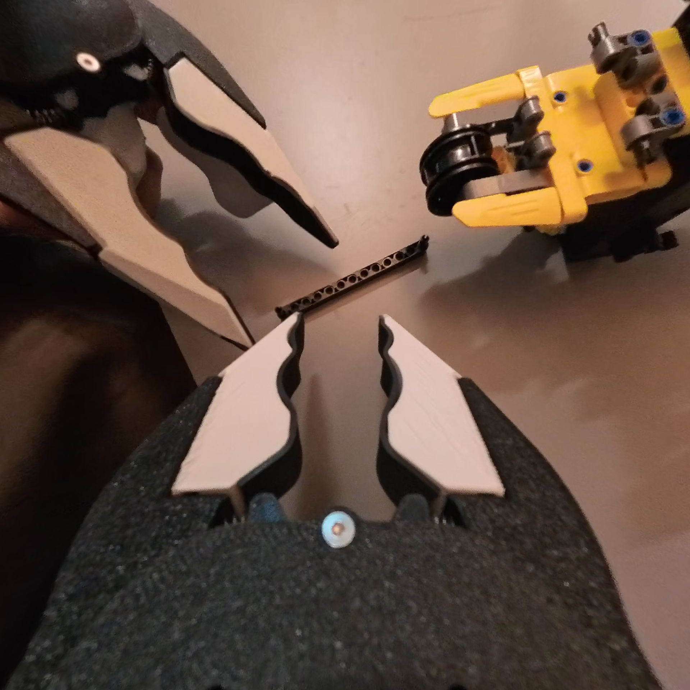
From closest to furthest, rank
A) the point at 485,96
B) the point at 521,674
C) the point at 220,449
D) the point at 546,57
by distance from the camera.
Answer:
the point at 521,674, the point at 220,449, the point at 485,96, the point at 546,57

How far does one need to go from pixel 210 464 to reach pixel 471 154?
141mm

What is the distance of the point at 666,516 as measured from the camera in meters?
0.155

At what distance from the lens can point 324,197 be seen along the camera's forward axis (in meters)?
0.198

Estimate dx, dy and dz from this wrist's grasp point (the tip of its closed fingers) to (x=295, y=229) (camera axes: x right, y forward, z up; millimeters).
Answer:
(-34, 44, 64)

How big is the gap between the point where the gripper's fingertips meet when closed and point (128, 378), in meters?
0.149

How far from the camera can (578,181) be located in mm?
110

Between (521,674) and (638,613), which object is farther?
(638,613)

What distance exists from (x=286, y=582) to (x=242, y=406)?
4.6cm

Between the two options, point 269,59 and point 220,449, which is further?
point 269,59

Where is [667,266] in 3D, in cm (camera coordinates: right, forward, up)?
(19.2, 17.3, 4.7)

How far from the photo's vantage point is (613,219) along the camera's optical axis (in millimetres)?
142

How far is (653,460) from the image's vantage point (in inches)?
6.27

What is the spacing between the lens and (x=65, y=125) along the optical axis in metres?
0.106

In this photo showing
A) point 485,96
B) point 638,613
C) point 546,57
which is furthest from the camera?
point 546,57

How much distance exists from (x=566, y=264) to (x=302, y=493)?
0.213m

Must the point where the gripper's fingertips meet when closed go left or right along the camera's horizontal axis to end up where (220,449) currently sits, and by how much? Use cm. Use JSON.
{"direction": "left", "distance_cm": 3.0}

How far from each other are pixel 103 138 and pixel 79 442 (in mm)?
154

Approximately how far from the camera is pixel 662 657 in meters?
0.146

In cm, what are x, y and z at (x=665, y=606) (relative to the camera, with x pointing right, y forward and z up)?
(16.5, 14.9, -13.5)

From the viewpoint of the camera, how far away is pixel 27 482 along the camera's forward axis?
0.140 metres

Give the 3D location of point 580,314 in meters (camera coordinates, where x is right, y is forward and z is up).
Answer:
(0.141, 0.173, 0.018)

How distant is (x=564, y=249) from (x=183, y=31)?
0.226 m

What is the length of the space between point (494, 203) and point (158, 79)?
15.3 centimetres

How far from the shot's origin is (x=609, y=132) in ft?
0.364

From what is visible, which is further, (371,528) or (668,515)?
(668,515)

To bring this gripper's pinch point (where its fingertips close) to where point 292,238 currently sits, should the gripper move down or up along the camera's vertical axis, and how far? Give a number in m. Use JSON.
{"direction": "up", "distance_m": 0.058}
